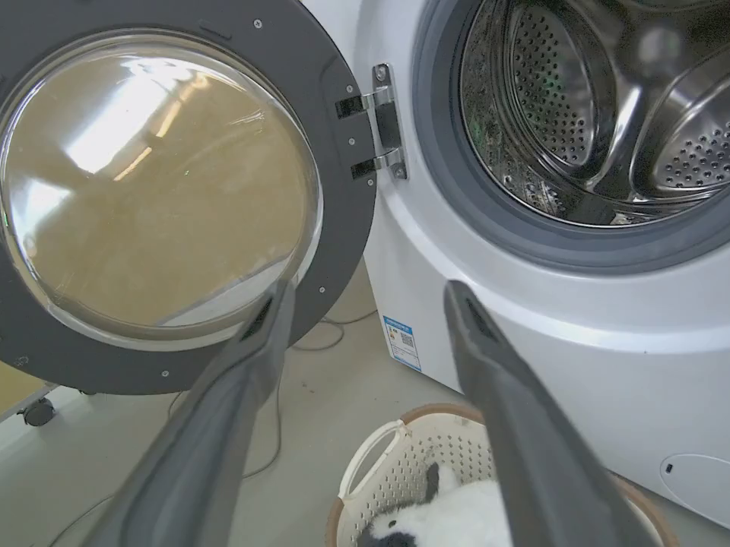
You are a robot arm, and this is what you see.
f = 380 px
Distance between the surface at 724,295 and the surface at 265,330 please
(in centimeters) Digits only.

39.3

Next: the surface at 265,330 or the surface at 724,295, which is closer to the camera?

surface at 265,330

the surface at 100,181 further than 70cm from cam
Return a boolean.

false

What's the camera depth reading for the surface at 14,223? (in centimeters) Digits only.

31.3

